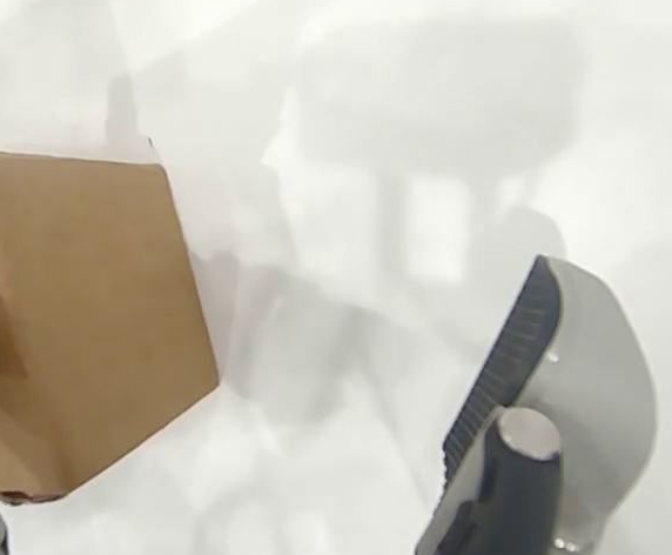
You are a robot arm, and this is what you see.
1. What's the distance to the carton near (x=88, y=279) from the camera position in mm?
About 136 millimetres.
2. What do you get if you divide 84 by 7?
It's 12.
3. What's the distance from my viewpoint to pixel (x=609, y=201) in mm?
Looks like 154 millimetres.
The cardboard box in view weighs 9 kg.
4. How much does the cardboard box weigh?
The cardboard box weighs 9 kg.
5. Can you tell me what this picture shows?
A brown cardboard box sits at the left on a white surface with soft shadows, and a grey and black gripper finger reaches in from the lower right.
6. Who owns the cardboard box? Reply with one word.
Unknown
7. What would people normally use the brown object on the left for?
It is normally used for packing, storing or shipping things.
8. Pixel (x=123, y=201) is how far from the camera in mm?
Approximately 155 millimetres.
